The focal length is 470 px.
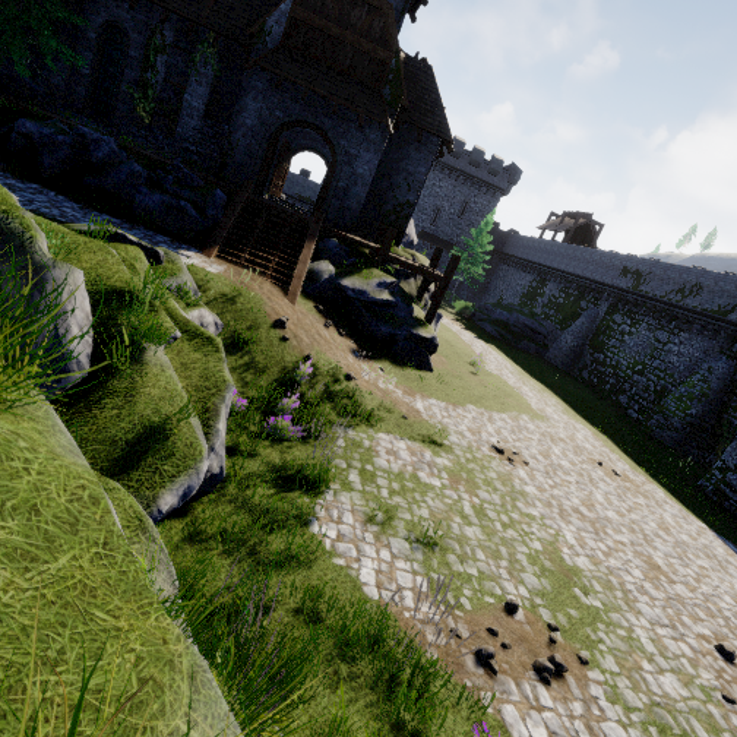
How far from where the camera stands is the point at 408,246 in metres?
32.7

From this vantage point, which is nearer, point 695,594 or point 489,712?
point 489,712

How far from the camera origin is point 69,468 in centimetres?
238

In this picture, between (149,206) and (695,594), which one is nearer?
(695,594)

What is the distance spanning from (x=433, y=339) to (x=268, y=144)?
36.4ft

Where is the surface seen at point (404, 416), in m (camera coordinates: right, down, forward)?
(1.09, 1.43, 14.31)

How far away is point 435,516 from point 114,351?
6833 mm

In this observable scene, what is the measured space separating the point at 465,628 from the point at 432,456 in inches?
214

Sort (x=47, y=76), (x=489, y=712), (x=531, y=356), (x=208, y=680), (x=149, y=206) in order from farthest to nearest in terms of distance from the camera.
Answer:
(x=531, y=356) > (x=47, y=76) > (x=149, y=206) > (x=489, y=712) > (x=208, y=680)

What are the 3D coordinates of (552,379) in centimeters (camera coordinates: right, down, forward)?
(1270, 71, 3247)

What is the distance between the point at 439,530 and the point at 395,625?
322cm

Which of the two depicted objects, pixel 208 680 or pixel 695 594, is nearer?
pixel 208 680

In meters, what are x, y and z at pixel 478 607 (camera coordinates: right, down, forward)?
(1.82, 3.93, 7.81)

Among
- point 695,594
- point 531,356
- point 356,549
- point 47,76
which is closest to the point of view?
point 356,549

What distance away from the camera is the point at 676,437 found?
2687 cm

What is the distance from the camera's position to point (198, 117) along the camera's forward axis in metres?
21.8

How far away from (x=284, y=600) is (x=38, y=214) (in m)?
11.6

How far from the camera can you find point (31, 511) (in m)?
2.04

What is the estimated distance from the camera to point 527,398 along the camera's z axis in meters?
23.3

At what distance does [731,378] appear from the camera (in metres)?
26.1

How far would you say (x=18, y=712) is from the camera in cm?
146

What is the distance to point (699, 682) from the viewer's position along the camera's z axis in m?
8.27

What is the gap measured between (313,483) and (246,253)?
9.76m
